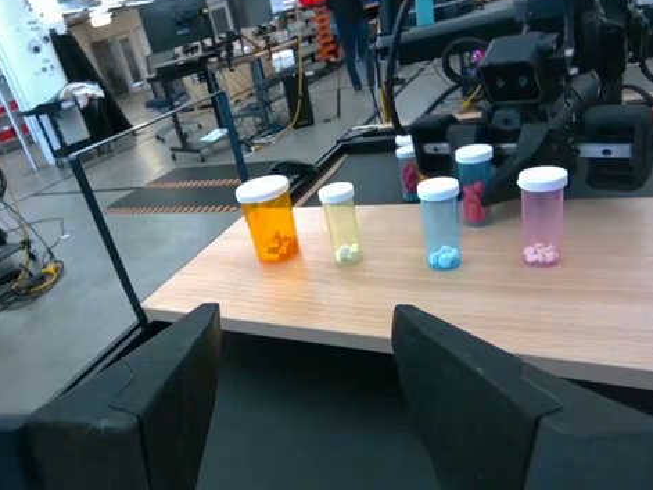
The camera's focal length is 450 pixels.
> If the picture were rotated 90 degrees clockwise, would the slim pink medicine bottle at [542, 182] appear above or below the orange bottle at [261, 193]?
below
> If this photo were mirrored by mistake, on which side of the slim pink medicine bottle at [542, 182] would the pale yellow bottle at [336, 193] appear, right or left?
right
